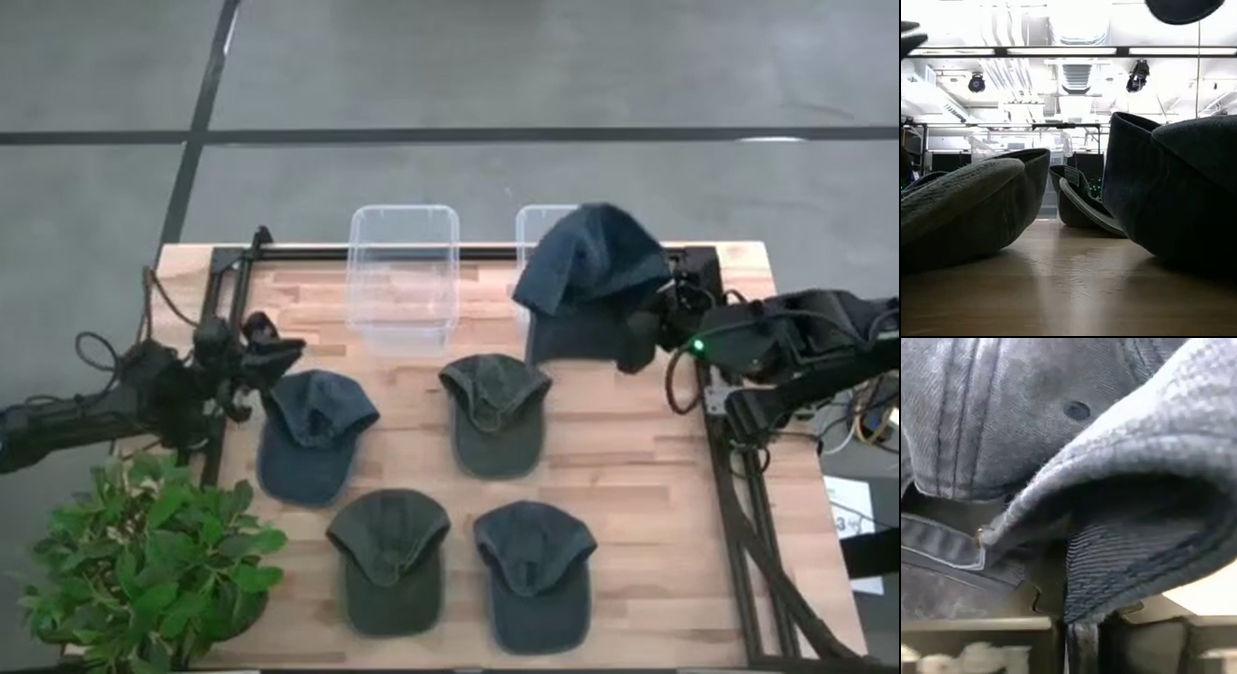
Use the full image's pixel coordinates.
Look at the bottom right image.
- the surface at <1116, 590> distance from lens (millimetres): 67
- distance the surface at <1064, 593> to the surface at <1081, 466> (millimetres): 28
- range to the surface at <1194, 395> (millimetres): 64
- direct distance the surface at <1171, 560>–the surface at <1116, 590> (millimetres): 13
- the surface at <1045, 569> / the surface at <1108, 503> distance (millimetres): 24
- distance from camera to the surface at <1045, 569> (millimetres): 80
- camera-to-surface at <1064, 593> distance (millimetres): 68
